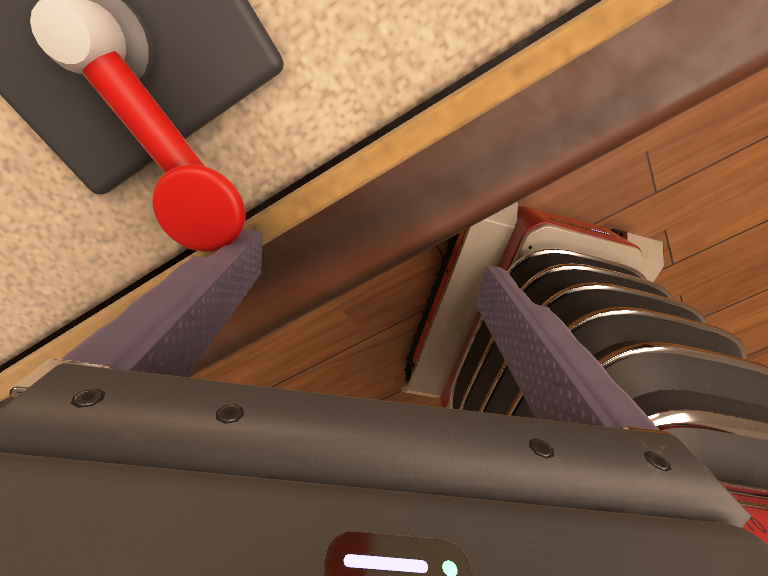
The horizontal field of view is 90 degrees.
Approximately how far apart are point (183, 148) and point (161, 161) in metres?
0.011

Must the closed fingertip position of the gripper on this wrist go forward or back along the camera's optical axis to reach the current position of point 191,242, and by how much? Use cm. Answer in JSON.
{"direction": "back", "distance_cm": 3.8}

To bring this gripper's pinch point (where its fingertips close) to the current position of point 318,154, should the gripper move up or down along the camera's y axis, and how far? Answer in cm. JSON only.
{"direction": "up", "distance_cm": 5.9}

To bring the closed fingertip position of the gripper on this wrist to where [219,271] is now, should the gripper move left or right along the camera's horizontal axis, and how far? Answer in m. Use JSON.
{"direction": "left", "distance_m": 0.057}

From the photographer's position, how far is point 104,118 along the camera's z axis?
0.592 feet

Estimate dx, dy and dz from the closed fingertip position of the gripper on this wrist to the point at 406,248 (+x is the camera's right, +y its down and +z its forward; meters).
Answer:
(0.019, -0.014, 0.029)

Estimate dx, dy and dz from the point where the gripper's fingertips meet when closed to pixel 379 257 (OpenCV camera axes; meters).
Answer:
(0.003, -0.009, 0.030)

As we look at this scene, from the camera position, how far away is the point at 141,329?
10.4cm

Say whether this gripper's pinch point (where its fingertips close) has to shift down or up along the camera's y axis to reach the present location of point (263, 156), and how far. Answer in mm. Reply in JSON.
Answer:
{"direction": "up", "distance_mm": 57}

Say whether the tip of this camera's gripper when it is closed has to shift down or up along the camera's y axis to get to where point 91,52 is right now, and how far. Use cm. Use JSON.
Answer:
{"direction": "up", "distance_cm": 7.8}

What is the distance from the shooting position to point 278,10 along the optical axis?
17.0 centimetres

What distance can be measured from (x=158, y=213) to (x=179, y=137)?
34 millimetres

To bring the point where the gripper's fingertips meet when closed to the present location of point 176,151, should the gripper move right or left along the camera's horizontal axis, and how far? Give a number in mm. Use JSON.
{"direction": "left", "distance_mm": 83}

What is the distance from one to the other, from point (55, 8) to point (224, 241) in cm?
9.7

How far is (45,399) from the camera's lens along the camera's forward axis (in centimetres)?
6.5

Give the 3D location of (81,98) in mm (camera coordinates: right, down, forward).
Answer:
(-138, -87, 176)

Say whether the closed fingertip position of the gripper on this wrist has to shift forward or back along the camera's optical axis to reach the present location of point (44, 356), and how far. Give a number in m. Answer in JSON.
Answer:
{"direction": "forward", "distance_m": 0.024}

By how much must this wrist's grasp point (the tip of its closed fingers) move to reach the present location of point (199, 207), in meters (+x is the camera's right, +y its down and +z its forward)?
(-0.073, -0.024, -0.045)

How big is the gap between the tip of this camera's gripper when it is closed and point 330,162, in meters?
0.063

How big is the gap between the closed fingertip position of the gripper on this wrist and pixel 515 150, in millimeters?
102
